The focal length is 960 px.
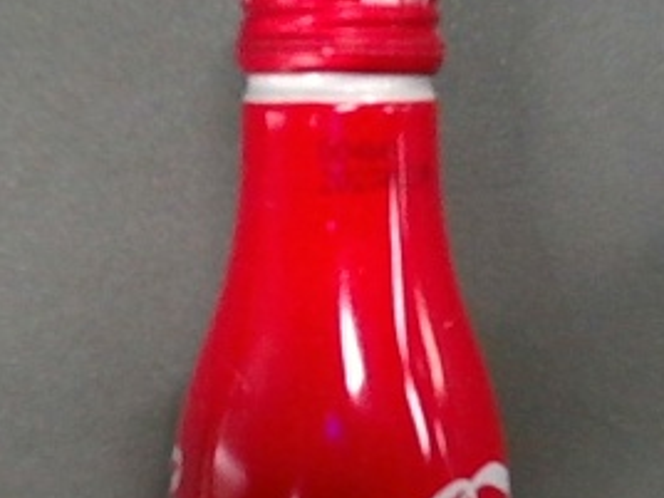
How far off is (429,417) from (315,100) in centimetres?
4.3

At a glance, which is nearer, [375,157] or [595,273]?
[375,157]

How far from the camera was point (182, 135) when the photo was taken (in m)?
0.16

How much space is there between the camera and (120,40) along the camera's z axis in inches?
6.11

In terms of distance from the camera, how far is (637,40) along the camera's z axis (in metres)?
0.15

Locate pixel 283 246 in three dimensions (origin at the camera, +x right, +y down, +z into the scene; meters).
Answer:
(-0.006, 0.000, 0.124)

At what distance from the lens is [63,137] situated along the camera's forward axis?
0.517 feet

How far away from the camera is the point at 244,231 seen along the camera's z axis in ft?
0.43

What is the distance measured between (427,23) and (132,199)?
5.9 centimetres

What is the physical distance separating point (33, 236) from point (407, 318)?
0.234ft

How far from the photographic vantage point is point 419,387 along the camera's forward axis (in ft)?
0.40

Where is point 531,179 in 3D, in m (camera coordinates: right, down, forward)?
(0.033, -0.011, 0.158)

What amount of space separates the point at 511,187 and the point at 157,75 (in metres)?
0.06

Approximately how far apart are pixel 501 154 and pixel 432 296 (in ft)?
0.13

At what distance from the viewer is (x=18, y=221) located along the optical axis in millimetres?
160

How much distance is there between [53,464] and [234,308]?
60 mm

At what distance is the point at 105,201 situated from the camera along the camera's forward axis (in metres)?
0.16

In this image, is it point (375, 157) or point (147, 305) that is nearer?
point (375, 157)

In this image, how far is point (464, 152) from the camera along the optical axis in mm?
157

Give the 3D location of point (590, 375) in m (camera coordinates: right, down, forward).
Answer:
(0.044, 0.022, 0.163)
